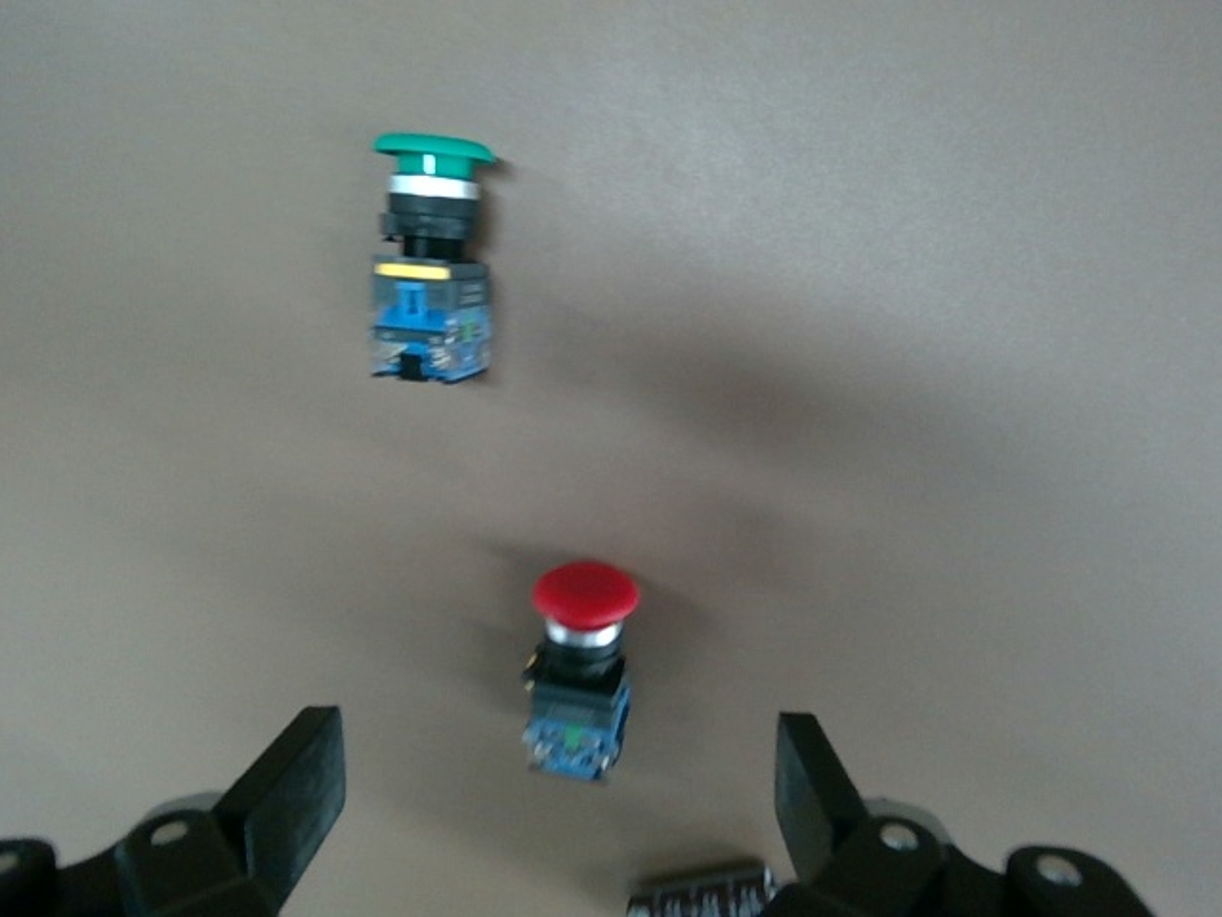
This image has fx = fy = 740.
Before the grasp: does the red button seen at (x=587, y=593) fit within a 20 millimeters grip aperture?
no
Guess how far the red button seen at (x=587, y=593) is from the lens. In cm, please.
27.0
